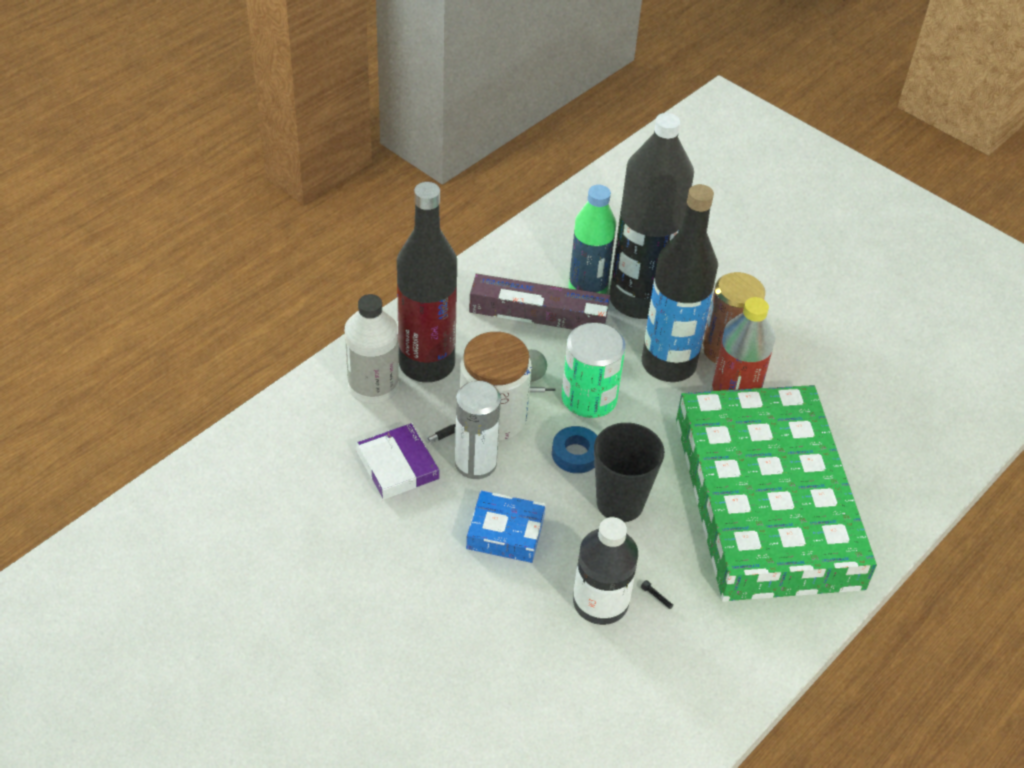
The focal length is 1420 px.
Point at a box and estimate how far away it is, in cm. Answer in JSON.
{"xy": [505, 526], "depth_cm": 170.3}
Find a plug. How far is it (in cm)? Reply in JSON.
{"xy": [442, 433], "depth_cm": 181.6}
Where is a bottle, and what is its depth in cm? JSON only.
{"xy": [649, 215], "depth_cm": 184.1}
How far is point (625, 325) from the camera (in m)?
1.97
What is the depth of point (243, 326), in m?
3.04
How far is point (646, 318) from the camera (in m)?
1.98
